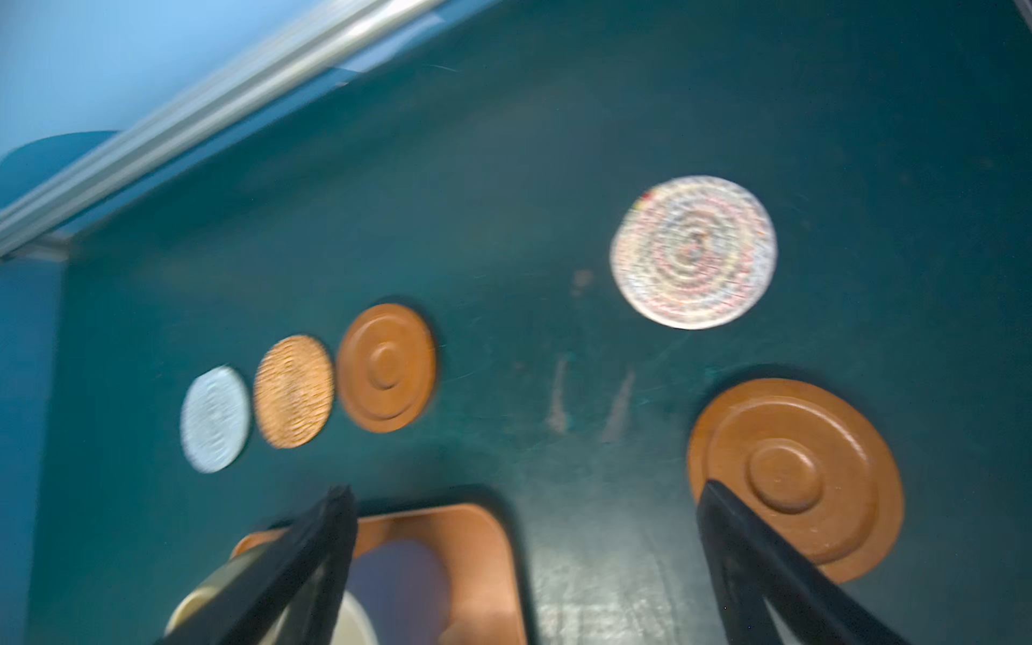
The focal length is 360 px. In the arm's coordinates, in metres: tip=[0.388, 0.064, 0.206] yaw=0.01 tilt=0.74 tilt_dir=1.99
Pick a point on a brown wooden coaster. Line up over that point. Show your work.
Brown wooden coaster: pixel (782, 439)
Where the gripper would land: (604, 420)
Gap right in the picture ~ 0.111 m
Gap up in the picture ~ -0.008 m
Picture right, in the arm's axes = (cos(yaw), sin(yaw)) = (cos(0.01), sin(0.01)) = (1.000, 0.010)
Picture up, in the arm's axes = (-sin(yaw), cos(yaw)) = (-0.010, 1.000)
Move = gap right * picture right + gap up * picture up = 0.111 * (1.000, 0.010) + (-0.008) * (-0.010, 1.000) = (0.111, -0.007) m
Goal = tip + move = (0.388, 0.064) + (0.111, -0.007) = (0.499, 0.057) m
Distance to move = sqrt(0.111**2 + (-0.007)**2) = 0.111 m
Lined up before moving (within 0.02 m)? 0.111 >= 0.02, so no
